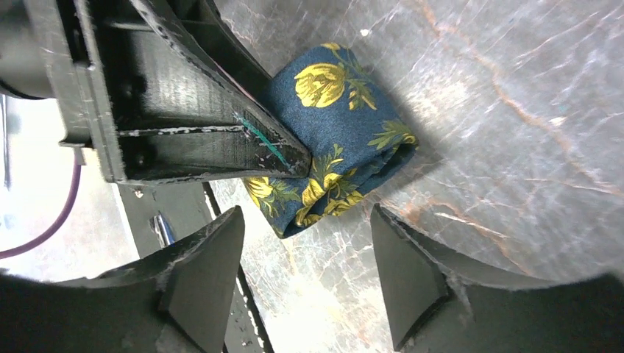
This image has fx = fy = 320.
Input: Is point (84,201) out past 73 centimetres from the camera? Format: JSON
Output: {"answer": false}
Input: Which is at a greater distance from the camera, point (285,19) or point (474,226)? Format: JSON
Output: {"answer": "point (285,19)"}
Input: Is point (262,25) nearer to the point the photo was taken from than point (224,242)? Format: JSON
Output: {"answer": false}
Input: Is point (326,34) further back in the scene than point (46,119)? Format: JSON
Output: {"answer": false}
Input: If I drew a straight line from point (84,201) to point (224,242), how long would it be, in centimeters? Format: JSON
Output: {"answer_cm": 34.5}
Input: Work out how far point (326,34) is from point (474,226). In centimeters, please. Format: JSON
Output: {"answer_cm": 13.8}
